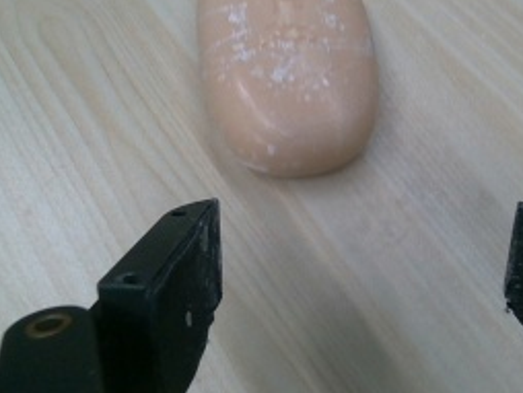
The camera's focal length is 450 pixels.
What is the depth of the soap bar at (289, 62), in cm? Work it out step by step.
Actual size: about 5.5 cm
Opposite edges: (202, 62), (375, 62)
Size in the image = 375 - 202 = 173 px
Depth = focal length * actual size / size in the image = 450 * 5.5 / 173 = 14.3 cm
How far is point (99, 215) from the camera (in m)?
0.147
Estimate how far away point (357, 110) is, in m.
0.138
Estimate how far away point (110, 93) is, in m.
0.159
